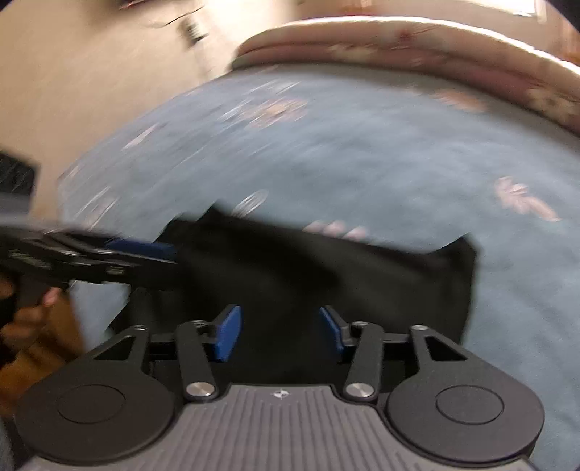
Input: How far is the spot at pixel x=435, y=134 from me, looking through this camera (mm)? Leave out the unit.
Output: 390
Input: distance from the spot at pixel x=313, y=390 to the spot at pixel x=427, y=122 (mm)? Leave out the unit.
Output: 531
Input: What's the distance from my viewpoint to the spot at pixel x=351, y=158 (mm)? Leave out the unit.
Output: 381
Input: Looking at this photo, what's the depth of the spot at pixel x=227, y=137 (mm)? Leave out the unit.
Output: 514
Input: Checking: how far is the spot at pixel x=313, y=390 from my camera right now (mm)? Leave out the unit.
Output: 59
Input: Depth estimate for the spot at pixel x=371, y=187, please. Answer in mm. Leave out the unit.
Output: 331
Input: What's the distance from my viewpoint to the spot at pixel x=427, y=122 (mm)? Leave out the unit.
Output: 424
